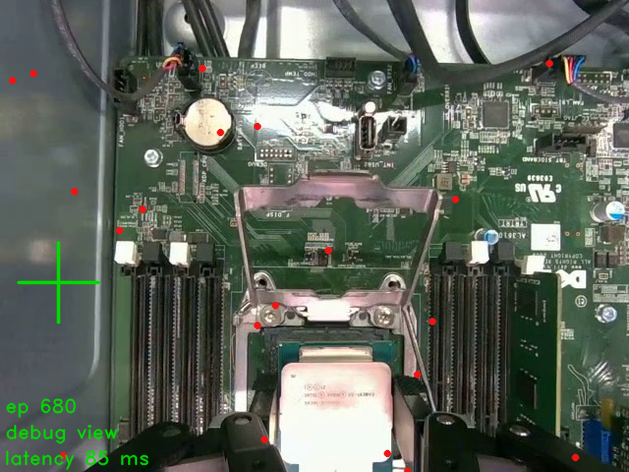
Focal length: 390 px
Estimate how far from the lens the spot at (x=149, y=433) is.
99 millimetres.

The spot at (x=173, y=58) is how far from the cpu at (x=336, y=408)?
146 millimetres.

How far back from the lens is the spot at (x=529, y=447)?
96 millimetres.

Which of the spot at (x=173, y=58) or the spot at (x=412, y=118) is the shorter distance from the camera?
The spot at (x=173, y=58).

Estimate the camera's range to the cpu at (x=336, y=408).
148 millimetres.

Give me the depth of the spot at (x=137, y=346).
162 millimetres.

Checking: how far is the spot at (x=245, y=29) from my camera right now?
181 millimetres.

